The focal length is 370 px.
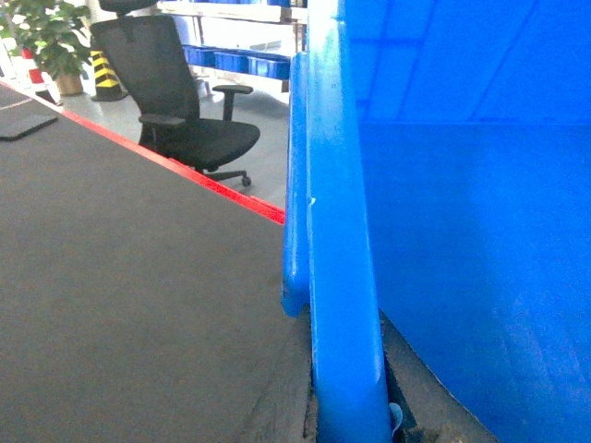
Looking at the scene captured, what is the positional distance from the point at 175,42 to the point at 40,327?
1.729m

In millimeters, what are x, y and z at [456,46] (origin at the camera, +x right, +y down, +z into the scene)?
(102, -124, 252)

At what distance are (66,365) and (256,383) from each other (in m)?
0.209

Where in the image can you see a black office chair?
(185, 111)

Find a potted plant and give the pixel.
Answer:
(51, 41)

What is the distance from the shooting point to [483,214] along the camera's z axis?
0.283 metres

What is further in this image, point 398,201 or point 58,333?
point 58,333

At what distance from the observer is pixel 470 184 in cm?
29.6

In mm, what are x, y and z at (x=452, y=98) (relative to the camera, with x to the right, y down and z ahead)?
(117, -105, 298)

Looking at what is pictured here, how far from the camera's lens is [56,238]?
59.8 cm

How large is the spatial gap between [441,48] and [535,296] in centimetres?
18.1

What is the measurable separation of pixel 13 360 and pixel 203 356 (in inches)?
8.12

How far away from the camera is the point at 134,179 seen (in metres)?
0.774

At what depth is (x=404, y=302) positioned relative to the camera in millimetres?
249

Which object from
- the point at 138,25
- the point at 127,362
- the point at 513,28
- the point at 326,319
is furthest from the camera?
the point at 138,25

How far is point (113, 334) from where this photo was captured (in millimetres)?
437

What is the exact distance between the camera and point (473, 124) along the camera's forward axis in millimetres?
325

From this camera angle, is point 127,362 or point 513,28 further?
point 127,362

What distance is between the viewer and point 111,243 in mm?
589
